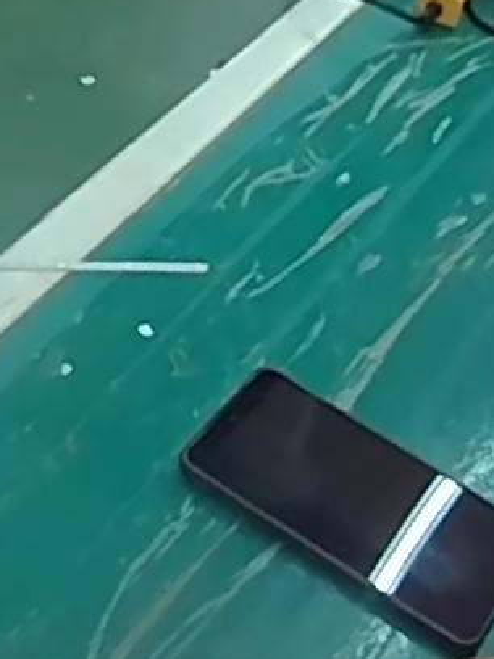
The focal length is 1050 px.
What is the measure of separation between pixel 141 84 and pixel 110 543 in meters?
0.38

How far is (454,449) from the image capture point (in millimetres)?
534

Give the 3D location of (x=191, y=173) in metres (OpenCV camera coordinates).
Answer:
(-0.034, -0.096, 0.667)

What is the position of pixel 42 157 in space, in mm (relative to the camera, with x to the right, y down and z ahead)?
(-130, -109, 688)

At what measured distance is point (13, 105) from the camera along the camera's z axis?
28.07 inches

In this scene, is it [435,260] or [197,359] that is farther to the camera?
[435,260]

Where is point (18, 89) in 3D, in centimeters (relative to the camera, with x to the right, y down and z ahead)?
(-15.2, -15.9, 72.3)

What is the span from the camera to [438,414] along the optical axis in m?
0.55

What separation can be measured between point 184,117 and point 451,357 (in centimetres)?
26.4

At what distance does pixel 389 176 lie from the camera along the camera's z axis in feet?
2.21

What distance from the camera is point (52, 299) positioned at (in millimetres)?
568

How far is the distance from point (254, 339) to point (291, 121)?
0.20m

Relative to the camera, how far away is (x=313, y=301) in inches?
23.60

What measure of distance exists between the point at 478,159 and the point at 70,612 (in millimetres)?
405

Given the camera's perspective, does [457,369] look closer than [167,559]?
No

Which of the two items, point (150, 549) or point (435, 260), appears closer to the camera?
point (150, 549)

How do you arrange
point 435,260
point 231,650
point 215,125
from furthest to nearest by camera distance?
point 215,125 → point 435,260 → point 231,650

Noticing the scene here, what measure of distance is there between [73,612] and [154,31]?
0.48m

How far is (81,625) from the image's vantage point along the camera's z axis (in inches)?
17.93

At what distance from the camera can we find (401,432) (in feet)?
1.75

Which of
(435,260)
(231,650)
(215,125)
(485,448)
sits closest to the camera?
(231,650)

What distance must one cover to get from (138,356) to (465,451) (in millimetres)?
177

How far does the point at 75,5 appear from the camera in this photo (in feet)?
2.63
